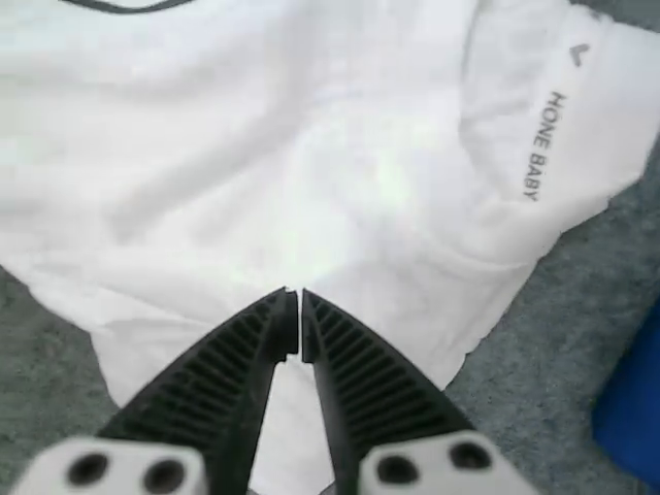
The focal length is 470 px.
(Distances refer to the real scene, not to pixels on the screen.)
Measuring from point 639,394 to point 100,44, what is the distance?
0.683ft

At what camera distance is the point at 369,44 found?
14.3 centimetres

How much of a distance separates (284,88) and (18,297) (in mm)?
121

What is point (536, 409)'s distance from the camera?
0.595ft

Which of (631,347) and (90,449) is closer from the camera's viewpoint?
(90,449)

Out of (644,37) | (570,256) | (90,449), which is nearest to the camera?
(90,449)

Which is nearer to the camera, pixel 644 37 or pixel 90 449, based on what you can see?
pixel 90 449

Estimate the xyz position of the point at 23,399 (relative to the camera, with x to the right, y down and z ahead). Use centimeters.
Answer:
(-11.7, 6.1, 18.2)

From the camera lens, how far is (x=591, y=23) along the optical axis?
0.14 metres

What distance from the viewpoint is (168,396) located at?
0.09 m

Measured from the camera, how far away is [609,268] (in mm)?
164

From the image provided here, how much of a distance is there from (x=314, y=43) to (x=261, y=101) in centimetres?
2.3

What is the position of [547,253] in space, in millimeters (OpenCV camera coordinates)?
(77, 4, 163)

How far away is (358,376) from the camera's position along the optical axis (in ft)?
0.32

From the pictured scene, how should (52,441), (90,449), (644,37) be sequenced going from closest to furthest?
(90,449)
(644,37)
(52,441)

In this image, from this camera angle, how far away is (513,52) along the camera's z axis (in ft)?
0.46

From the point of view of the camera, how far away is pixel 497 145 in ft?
0.48

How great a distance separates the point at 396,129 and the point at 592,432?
5.06 inches

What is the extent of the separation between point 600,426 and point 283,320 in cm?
12.6

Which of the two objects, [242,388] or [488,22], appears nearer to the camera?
[242,388]

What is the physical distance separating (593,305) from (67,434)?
0.676ft

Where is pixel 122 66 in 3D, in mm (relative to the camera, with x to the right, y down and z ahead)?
(-61, -53, 143)

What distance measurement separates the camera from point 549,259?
0.16 m
